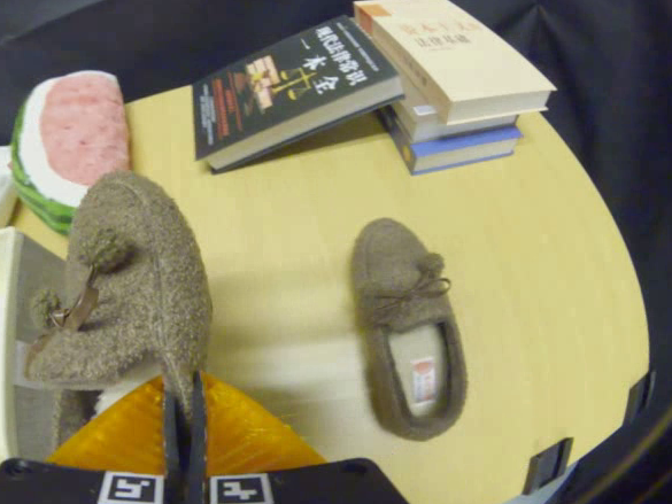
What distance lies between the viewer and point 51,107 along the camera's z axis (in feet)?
1.06

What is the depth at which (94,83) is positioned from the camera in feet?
1.29

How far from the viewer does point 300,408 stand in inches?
12.61

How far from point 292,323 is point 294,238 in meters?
0.11

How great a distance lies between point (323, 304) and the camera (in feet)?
1.23

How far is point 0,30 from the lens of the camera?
0.32 meters

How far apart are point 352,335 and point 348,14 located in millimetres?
658

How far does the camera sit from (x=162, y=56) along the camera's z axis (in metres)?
0.54

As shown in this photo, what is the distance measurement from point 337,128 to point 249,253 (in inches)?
9.37

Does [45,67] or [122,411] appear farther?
[45,67]

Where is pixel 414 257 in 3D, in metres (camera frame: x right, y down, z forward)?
(0.072, 0.007, 0.333)

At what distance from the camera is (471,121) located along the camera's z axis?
1.284 feet

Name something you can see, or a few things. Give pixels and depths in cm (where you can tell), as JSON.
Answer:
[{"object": "brown fuzzy shoe", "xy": [132, 287]}, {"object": "wooden table", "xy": [304, 253], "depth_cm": 40.4}, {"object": "watermelon-slice plush", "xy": [69, 144], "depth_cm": 32.4}, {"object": "dark book", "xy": [293, 86], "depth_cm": 40.9}]

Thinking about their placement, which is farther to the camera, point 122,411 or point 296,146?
point 296,146

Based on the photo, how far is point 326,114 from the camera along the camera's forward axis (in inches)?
15.70

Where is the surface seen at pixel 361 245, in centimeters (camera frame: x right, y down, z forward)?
(2.5, -0.7, 35.8)

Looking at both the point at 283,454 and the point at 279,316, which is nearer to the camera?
the point at 283,454

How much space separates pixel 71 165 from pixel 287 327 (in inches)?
12.28
